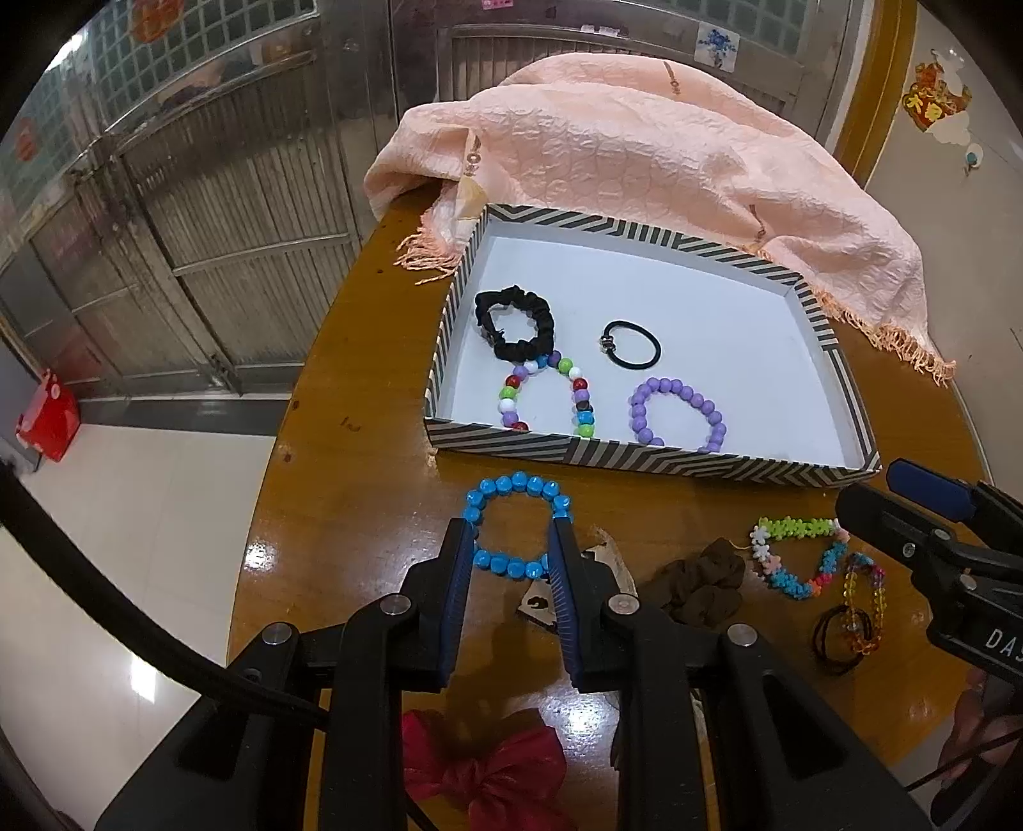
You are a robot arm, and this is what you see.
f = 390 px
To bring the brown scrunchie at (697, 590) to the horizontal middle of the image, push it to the left.
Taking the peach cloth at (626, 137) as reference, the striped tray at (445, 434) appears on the left side in the photo.
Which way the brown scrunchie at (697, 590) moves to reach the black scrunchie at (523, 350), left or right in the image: left.
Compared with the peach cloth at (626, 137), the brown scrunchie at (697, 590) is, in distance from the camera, closer.
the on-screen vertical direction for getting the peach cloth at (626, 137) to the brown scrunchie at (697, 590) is down
